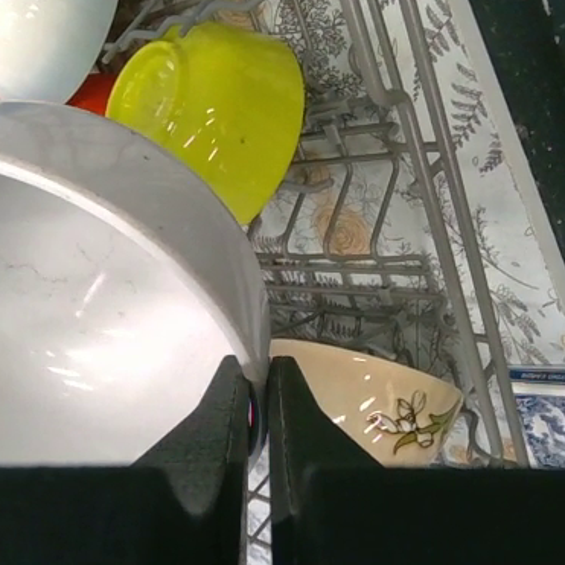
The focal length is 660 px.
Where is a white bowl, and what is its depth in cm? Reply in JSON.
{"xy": [76, 303], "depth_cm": 18.4}
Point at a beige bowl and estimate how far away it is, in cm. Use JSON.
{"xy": [387, 402], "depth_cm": 32.4}
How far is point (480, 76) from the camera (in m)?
0.289
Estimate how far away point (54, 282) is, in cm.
18.1
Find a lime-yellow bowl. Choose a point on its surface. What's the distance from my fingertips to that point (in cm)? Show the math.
Where the fingertips would meet: pixel (266, 359), depth: about 14.9 cm
Lime-yellow bowl: pixel (207, 93), depth: about 28.4 cm
Ahead = object depth - fingertip depth = 28.4 - 14.9 = 13.5 cm
Right of the fingertips: about -2.7 cm
Down from the fingertips: about -9.8 cm
Total distance = sqrt(ahead^2 + right^2 + down^2) = sqrt(13.5^2 + (-2.7)^2 + (-9.8)^2) = 16.9 cm
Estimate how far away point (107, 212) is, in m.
0.110
